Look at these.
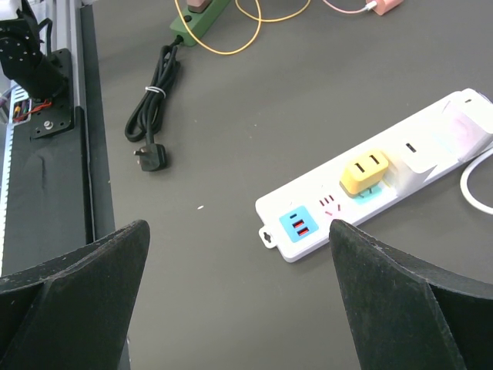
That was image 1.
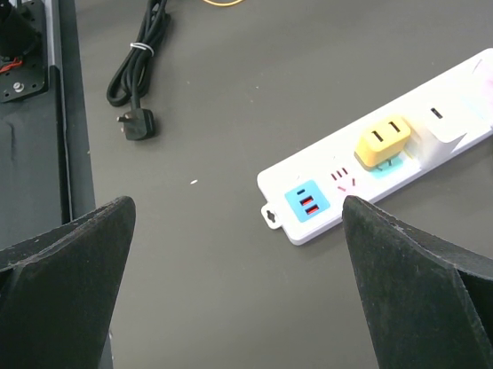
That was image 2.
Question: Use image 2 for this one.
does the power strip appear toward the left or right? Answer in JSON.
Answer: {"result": "right"}

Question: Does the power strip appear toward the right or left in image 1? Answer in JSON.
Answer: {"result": "right"}

